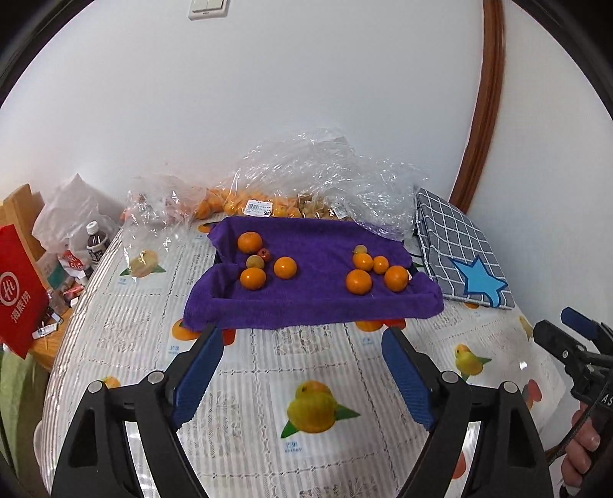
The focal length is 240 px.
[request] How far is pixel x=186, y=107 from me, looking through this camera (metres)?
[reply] Approximately 0.402 m.
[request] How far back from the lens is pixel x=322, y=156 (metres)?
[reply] Approximately 0.506 m.
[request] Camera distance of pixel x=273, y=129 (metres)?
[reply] Approximately 0.484 m.
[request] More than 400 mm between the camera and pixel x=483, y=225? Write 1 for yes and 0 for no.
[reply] 1
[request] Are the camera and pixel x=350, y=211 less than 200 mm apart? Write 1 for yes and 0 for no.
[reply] 0
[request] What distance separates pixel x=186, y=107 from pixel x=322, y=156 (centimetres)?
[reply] Approximately 34.5 cm.
